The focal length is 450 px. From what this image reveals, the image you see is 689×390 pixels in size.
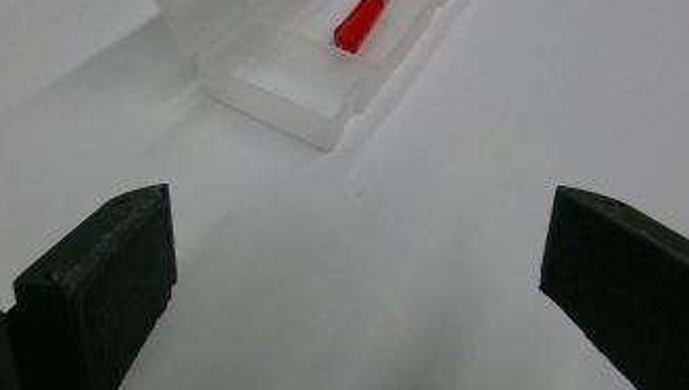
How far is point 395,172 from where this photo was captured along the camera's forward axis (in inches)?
7.60

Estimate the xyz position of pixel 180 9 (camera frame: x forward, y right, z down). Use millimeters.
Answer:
(188, -70, -80)

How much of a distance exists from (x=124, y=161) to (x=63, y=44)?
0.093 meters

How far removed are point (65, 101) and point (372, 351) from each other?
176 mm

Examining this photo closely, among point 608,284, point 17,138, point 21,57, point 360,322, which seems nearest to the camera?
point 608,284

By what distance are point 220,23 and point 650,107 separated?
8.49 inches

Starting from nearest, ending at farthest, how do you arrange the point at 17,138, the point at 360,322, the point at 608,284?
the point at 608,284
the point at 360,322
the point at 17,138

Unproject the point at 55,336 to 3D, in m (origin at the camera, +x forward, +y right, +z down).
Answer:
(0.062, -0.040, 0.020)

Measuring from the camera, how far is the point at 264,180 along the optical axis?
18.5cm

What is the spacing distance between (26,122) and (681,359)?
9.25 inches

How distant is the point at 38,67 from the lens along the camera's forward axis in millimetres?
213

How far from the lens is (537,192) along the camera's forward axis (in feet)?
0.632

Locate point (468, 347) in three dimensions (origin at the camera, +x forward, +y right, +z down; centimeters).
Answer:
(15.3, 4.1, 5.0)

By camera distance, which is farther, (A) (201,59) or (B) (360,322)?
(A) (201,59)

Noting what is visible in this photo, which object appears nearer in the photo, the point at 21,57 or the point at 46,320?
the point at 46,320

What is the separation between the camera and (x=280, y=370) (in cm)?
14.3

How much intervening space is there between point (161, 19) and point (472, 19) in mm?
177

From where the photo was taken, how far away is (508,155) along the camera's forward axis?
0.669ft

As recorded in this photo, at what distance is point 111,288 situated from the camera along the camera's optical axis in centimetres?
6.9

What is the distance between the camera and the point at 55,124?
0.635ft

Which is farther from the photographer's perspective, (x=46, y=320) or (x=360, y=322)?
(x=360, y=322)

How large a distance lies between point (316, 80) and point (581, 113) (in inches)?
5.10

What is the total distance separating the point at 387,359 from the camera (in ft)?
0.486
